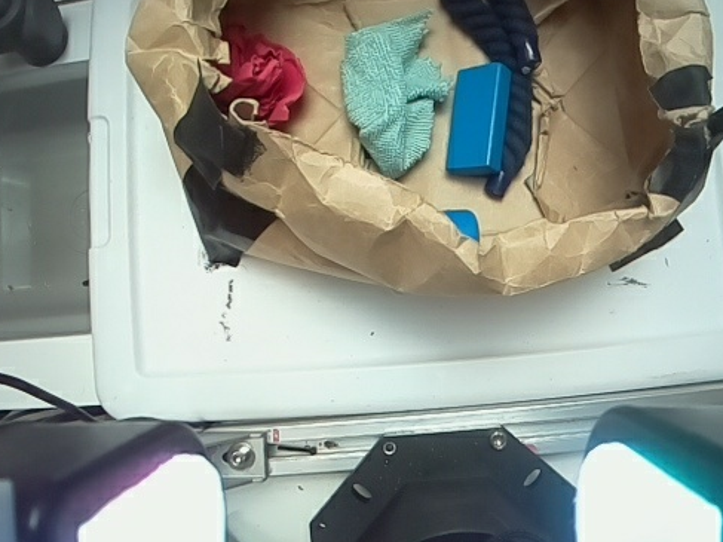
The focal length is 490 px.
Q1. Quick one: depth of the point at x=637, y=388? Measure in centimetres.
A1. In camera coordinates, the point at x=637, y=388 has a depth of 27.0 cm.

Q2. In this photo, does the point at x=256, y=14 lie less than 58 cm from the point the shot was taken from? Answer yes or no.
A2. Yes

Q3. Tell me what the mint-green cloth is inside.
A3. The mint-green cloth is inside an open brown paper container.

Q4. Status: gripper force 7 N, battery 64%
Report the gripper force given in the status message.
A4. The gripper force is 7 N.

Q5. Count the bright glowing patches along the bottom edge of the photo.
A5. There are two bright glowing patches.

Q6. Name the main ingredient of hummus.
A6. Chickpeas

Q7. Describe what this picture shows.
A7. An open brown paper container with black tape on it sits on a white plastic surface, holding a crumpled red item, a mint-green cloth, blue objects and a dark ridged item, with gripper parts along the bottom edge.

